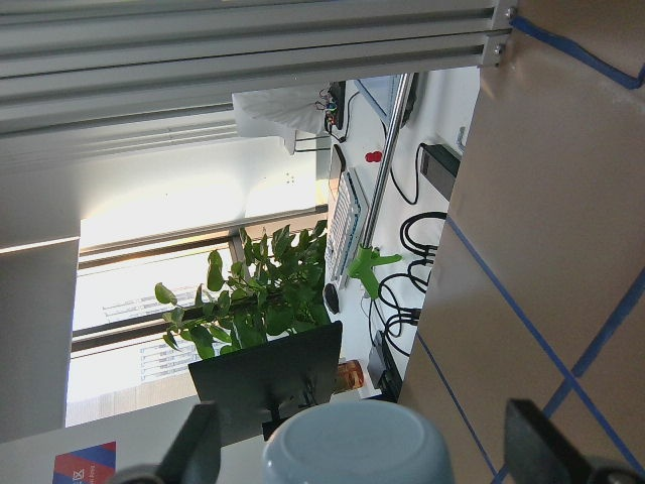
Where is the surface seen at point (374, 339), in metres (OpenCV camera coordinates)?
(0.128, 0.251, 1.208)

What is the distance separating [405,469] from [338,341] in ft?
2.940

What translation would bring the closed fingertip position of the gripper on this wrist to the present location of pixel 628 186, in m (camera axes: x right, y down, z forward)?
(0.203, -0.097, 0.171)

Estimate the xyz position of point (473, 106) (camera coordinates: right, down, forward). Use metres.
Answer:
(0.196, -0.179, 0.620)

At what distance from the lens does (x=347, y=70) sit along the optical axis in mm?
384

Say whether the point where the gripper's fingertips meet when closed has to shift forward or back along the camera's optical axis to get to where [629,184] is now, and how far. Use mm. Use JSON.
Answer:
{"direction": "forward", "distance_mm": 169}

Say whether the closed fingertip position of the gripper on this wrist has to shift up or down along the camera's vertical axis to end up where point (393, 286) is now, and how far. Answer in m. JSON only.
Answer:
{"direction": "down", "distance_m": 0.040}

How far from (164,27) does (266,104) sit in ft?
3.631

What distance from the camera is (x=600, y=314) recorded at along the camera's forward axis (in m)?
0.379

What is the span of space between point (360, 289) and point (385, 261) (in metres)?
0.342

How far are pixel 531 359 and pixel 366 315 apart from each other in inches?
30.47

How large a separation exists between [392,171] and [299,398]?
0.585 metres

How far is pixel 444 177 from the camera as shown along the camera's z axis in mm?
666

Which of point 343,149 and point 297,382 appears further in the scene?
point 343,149

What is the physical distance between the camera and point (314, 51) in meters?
0.365

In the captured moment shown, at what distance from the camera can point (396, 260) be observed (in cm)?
94.9

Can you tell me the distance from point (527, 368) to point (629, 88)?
29.2 centimetres

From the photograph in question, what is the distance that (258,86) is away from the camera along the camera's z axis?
1.212 ft

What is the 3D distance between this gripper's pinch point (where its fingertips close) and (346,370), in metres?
1.304

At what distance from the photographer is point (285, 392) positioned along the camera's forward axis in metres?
1.079

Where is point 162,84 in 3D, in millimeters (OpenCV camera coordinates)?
(-121, -118, 351)

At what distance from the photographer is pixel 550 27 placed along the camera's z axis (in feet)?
1.207

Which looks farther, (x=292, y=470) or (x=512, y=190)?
(x=512, y=190)

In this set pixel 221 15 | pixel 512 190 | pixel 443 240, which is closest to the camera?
pixel 221 15

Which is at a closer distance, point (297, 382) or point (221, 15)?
point (221, 15)

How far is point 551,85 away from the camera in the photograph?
1.249 ft

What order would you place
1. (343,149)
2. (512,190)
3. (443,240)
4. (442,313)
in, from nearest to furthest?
(512,190), (443,240), (442,313), (343,149)
